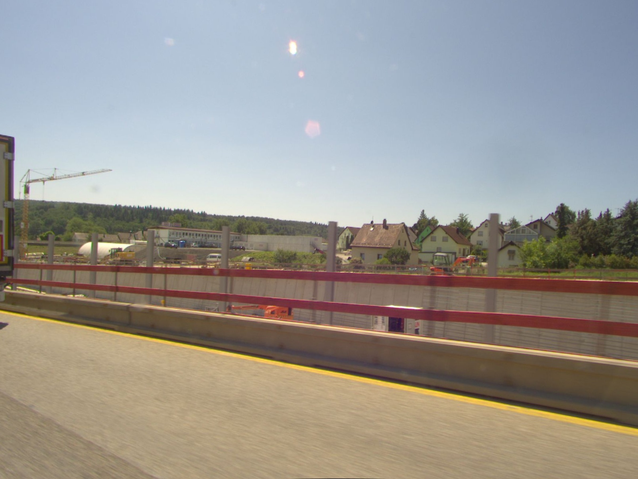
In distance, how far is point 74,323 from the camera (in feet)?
27.8

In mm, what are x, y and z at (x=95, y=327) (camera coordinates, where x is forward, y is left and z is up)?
(8071, 4493, -1698)

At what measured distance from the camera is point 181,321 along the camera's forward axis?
6854mm

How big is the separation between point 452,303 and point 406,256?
32787mm

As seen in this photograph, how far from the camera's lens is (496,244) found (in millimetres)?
9848

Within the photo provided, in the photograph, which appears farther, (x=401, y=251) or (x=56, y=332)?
(x=401, y=251)

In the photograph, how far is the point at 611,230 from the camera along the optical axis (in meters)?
61.9

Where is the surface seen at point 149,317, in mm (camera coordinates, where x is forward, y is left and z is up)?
(7361, 3122, -1377)

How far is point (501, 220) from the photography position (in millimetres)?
9971

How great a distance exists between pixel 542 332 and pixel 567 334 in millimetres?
1553

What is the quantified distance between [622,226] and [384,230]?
3777 cm

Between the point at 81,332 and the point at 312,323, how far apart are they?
1245 inches

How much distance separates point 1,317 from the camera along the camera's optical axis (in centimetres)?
926

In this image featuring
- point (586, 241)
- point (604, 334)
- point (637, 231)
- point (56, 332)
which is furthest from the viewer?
point (586, 241)

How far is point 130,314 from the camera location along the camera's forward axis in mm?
7695

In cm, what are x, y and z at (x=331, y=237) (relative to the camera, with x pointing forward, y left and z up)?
(1274, -44, 5)

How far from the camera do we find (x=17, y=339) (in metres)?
6.91

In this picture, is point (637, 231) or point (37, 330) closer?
point (37, 330)

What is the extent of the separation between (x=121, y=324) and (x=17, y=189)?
3.92 meters

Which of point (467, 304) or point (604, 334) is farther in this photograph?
point (467, 304)

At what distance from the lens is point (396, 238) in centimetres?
7129

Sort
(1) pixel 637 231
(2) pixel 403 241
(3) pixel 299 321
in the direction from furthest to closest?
1. (2) pixel 403 241
2. (1) pixel 637 231
3. (3) pixel 299 321

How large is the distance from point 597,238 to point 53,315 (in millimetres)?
70340
